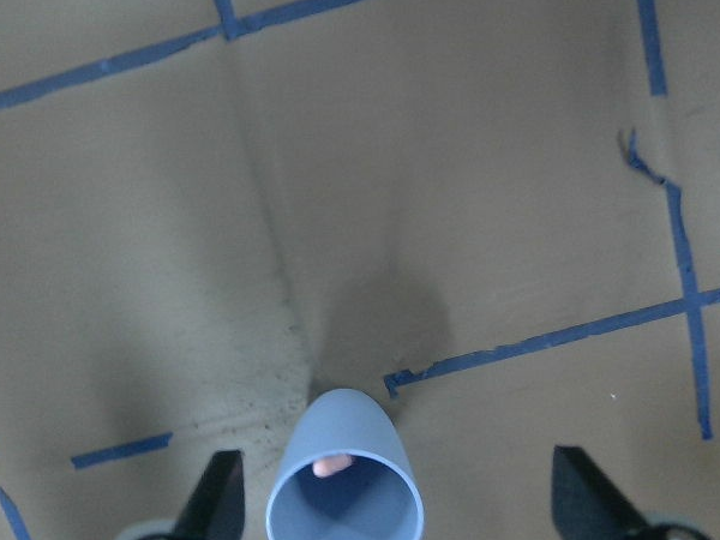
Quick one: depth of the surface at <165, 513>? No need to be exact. 391mm
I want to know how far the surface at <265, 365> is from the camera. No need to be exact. 368mm
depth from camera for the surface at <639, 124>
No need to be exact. 336mm
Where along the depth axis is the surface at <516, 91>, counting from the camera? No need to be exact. 331mm
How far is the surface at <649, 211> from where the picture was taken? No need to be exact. 348mm
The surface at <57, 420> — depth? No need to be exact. 374mm
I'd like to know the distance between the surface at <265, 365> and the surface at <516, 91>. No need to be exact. 234mm
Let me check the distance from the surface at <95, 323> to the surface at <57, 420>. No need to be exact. 76mm
